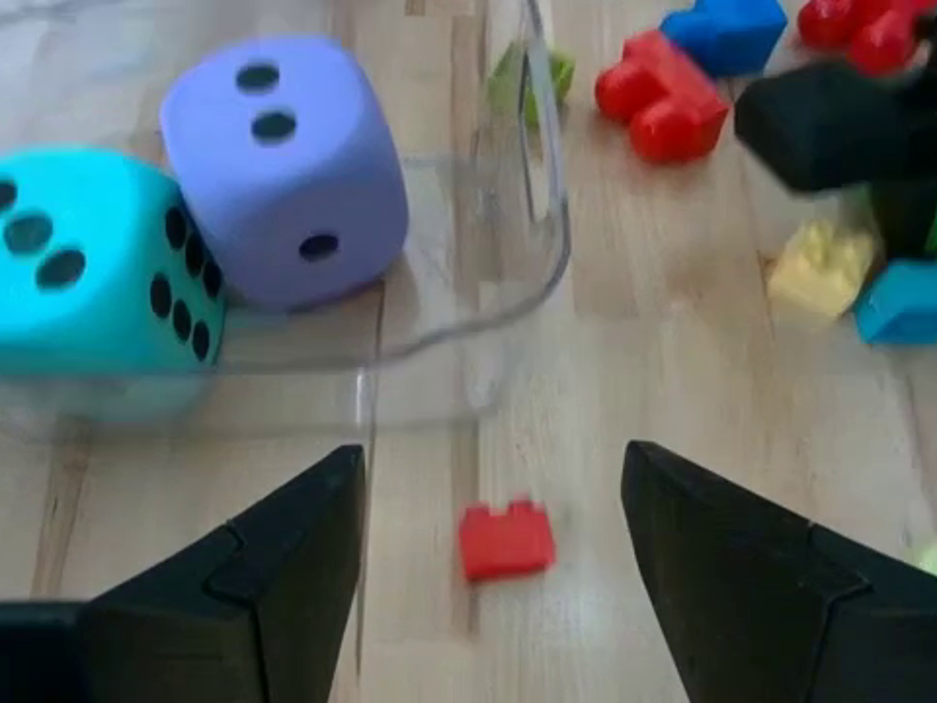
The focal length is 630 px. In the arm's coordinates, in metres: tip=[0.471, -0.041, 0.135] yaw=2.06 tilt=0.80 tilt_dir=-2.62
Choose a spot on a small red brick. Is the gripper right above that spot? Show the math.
Small red brick: at (506, 541)
Going straight down, the gripper lands at: (482, 564)
Gap right in the image ≈ 0.009 m
Gap up in the image ≈ 0.008 m
Image right, in the arm's axes = (cos(yaw), sin(yaw)) = (cos(2.06), sin(2.06)) = (-0.470, 0.883)
Image up, in the arm's axes = (-sin(yaw), cos(yaw)) = (-0.883, -0.470)
Move = gap right × image right + gap up × image up = 0.009 × (-0.470, 0.883) + 0.008 × (-0.883, -0.470) = (-0.011, 0.004) m
New position = tip + move = (0.471, -0.041) + (-0.011, 0.004) = (0.460, -0.037) m
Distance to move = √((-0.011)² + 0.004²) = 0.012 m
Lined up (within 0.02 m)? 0.012 < 0.02, so yes
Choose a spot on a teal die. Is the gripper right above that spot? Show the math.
Teal die: at (57, 264)
Going straight down, the gripper lands at: (482, 564)
Gap right in the image ≈ -0.140 m
Gap up in the image ≈ 0.088 m
Image right, in the arm's axes = (cos(yaw), sin(yaw)) = (cos(2.06), sin(2.06)) = (-0.470, 0.883)
Image up, in the arm's axes = (-sin(yaw), cos(yaw)) = (-0.883, -0.470)
Move = gap right × image right + gap up × image up = -0.140 × (-0.470, 0.883) + 0.088 × (-0.883, -0.470) = (-0.012, -0.165) m
New position = tip + move = (0.471, -0.041) + (-0.012, -0.165) = (0.459, -0.206) m
Distance to move = √((-0.012)² + (-0.165)²) = 0.165 m
Lined up (within 0.02 m)? 0.165 ≥ 0.02, so no
